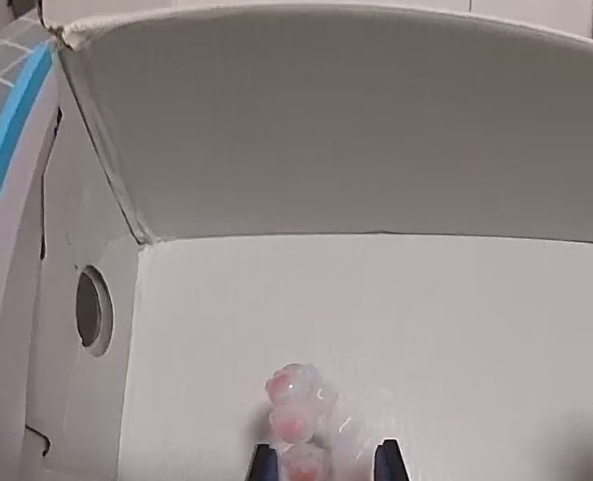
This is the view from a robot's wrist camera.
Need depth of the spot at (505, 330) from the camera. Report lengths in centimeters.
20.9cm
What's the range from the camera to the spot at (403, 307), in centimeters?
21.5cm
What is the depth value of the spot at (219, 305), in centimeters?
21.4cm
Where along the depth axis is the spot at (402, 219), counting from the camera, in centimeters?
22.8cm
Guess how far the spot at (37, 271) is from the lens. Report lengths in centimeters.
12.7cm
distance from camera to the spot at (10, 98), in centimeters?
11.9cm
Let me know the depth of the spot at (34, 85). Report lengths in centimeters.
12.5cm
